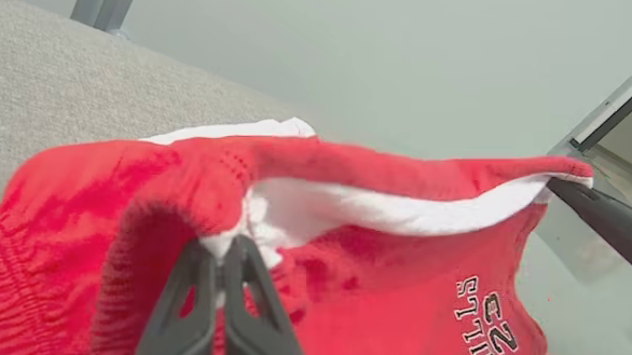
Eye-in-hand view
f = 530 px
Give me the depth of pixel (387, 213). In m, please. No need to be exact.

about 0.21 m

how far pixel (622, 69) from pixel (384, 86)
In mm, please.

about 547 mm

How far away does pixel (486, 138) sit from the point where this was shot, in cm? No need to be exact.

about 120 cm

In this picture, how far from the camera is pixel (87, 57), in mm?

about 330 mm

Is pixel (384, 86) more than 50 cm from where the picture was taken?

yes

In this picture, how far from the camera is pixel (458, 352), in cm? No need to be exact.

about 30 cm

